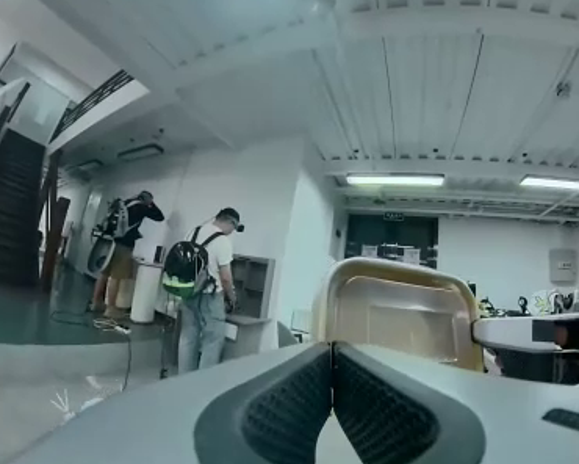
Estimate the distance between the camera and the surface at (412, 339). 0.19 metres
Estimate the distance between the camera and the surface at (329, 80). 2.01 metres
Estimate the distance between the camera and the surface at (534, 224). 3.28 metres
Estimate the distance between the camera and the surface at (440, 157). 2.77 metres
